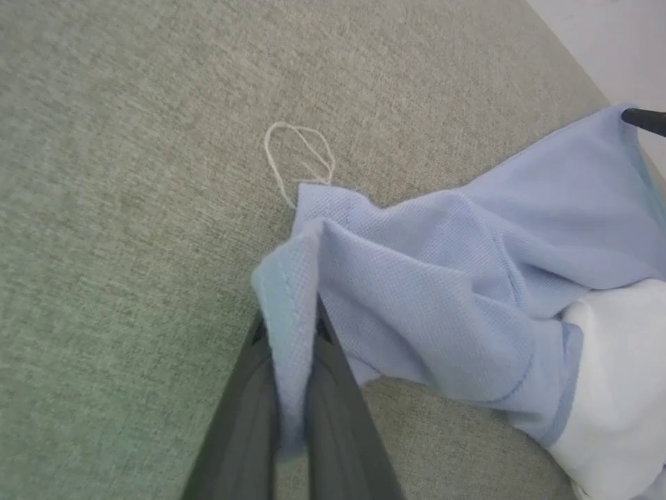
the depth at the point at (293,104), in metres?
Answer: 0.12 metres
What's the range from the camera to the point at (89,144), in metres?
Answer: 0.09 metres
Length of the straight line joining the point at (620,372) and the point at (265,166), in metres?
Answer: 0.17 metres
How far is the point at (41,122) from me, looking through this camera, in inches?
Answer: 3 inches
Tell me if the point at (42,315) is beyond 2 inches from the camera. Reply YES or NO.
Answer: YES
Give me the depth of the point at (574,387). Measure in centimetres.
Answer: 15 centimetres
